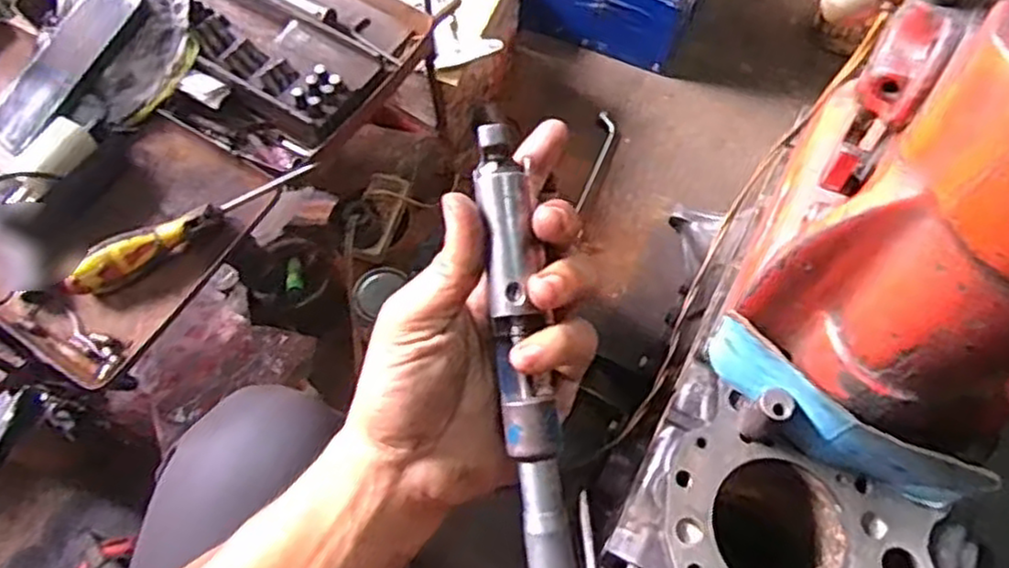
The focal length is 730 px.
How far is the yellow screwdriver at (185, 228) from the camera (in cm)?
57.1
